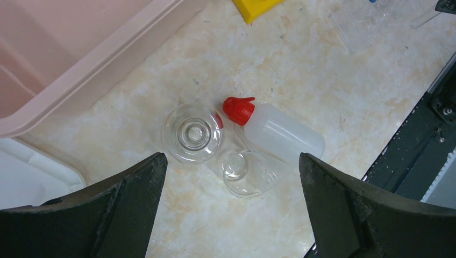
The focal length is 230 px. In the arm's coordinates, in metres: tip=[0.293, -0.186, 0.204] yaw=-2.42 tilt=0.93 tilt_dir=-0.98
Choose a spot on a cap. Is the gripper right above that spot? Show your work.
Cap: at (238, 107)
Where the gripper would land: (209, 149)
Error right in the image ~ 0.035 m
Error up in the image ~ 0.056 m
Image right, in the arm's axes = (cos(yaw), sin(yaw)) = (cos(-2.42), sin(-2.42)) = (-0.751, -0.661)
Image up, in the arm's axes = (-sin(yaw), cos(yaw)) = (0.661, -0.751)
Move = error right * image right + error up * image up = 0.035 * (-0.751, -0.661) + 0.056 * (0.661, -0.751) = (0.011, -0.065) m
New position = tip + move = (0.293, -0.186) + (0.011, -0.065) = (0.304, -0.251) m
Distance to move = sqrt(0.011**2 + (-0.065)**2) = 0.066 m
Lined up (within 0.02 m)? 0.066 >= 0.02, so no
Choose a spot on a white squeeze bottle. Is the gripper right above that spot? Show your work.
White squeeze bottle: at (274, 131)
Where the gripper would land: (209, 149)
Error right in the image ~ 0.084 m
Error up in the image ~ 0.024 m
Image right, in the arm's axes = (cos(yaw), sin(yaw)) = (cos(-2.42), sin(-2.42)) = (-0.751, -0.661)
Image up, in the arm's axes = (-sin(yaw), cos(yaw)) = (0.661, -0.751)
Move = error right * image right + error up * image up = 0.084 * (-0.751, -0.661) + 0.024 * (0.661, -0.751) = (-0.047, -0.074) m
New position = tip + move = (0.293, -0.186) + (-0.047, -0.074) = (0.246, -0.260) m
Distance to move = sqrt((-0.047)**2 + (-0.074)**2) = 0.088 m
Lined up (within 0.02 m)? 0.088 >= 0.02, so no
